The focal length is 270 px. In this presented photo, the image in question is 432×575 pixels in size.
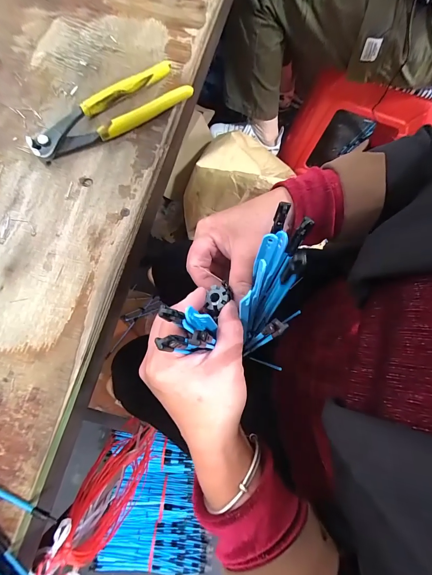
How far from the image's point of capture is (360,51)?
0.577 meters

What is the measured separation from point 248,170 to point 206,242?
0.542m

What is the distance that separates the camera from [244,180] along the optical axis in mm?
604

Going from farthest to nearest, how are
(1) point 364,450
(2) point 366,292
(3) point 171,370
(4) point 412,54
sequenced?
(4) point 412,54 > (2) point 366,292 > (3) point 171,370 > (1) point 364,450

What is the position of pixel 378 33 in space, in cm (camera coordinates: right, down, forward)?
(31.8, -49.9, 53.8)

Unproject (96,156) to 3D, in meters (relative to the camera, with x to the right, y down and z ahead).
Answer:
(-0.119, -0.131, 0.272)

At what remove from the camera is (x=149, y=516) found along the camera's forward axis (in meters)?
0.773

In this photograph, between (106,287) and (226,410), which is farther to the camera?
(106,287)

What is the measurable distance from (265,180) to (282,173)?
0.350 m

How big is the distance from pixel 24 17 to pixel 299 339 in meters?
0.491

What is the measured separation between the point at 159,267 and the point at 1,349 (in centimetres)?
92.1

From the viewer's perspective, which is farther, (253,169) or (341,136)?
(341,136)

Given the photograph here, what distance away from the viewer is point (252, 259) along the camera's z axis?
0.235 m

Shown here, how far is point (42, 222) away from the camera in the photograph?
0.830 ft

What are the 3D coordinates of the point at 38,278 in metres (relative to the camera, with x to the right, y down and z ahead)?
(-0.156, -0.008, 0.240)

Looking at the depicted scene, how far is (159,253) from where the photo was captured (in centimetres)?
110.2

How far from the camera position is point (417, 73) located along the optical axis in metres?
0.578

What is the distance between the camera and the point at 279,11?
0.613m

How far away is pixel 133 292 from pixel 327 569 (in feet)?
3.189

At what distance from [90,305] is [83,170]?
13.6 centimetres

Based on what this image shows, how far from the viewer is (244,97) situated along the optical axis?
83.1 centimetres

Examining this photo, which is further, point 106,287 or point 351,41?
point 351,41

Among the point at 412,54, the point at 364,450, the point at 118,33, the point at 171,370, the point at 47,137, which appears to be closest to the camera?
the point at 364,450
